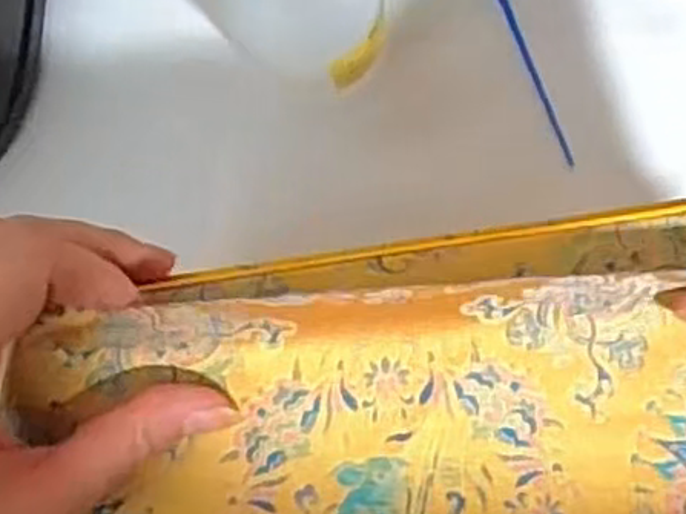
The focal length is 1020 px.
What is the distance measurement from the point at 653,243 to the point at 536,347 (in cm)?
4.7

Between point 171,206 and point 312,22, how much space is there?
17.0cm

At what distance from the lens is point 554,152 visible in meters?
0.547

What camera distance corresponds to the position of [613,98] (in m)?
0.540

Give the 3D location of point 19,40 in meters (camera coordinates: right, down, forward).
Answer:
(-0.174, -0.117, 0.552)

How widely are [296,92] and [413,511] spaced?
29.8cm

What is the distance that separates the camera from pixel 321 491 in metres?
0.308

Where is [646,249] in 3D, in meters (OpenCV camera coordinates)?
(0.090, -0.002, 0.300)

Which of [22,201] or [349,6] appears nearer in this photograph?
[349,6]

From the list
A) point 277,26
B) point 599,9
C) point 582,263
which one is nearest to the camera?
point 582,263

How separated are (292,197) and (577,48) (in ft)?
0.573

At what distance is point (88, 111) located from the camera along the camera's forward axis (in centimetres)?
56.9

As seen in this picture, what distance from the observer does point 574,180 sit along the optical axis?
54.6 cm

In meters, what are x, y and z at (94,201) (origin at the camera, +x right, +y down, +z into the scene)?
(-0.138, -0.031, 0.574)

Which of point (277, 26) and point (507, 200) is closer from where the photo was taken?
point (277, 26)

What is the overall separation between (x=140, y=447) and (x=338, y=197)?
0.278 meters

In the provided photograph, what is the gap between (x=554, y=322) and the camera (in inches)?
11.87

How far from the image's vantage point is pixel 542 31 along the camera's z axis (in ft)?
1.784

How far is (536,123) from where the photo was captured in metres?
0.547

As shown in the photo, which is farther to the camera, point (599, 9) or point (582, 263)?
point (599, 9)

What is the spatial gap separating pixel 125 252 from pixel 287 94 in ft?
0.848

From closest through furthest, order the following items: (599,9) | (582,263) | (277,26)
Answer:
(582,263), (277,26), (599,9)

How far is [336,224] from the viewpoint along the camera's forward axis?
553mm
